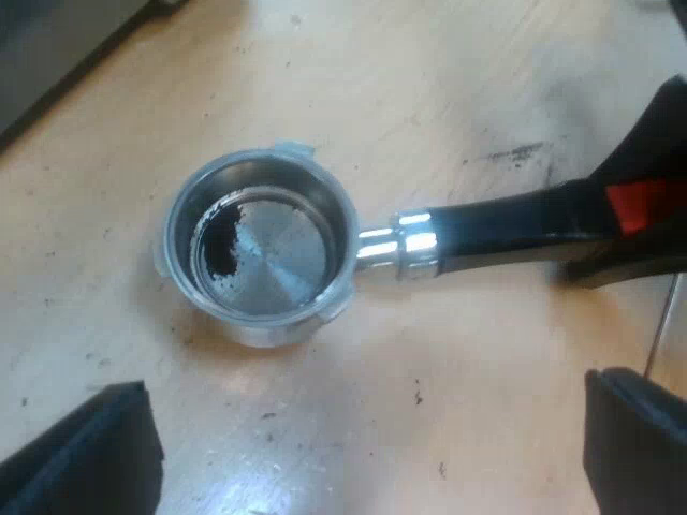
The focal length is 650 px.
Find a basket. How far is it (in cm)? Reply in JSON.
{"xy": [257, 172], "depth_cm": 22.0}
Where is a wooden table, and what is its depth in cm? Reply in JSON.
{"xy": [429, 97], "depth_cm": 30.5}
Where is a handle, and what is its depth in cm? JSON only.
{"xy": [515, 224], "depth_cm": 23.9}
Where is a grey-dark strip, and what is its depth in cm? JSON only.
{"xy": [64, 54], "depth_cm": 22.4}
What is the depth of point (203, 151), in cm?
25.7
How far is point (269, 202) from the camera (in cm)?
23.1
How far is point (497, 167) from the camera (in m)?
0.30
